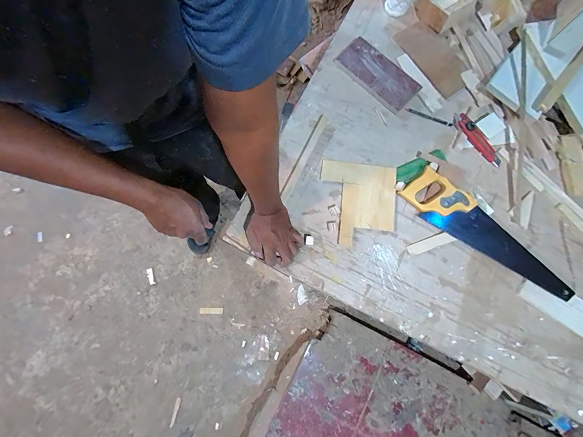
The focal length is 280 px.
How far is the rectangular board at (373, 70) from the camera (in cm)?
70.5
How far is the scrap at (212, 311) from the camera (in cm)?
125.0
